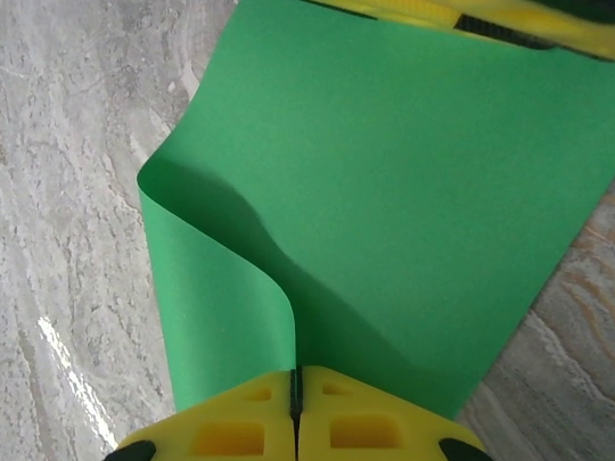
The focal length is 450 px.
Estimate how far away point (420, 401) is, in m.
0.090
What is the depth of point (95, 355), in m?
0.129
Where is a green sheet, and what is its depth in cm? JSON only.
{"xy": [375, 188], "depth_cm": 9.7}
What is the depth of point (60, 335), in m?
0.135
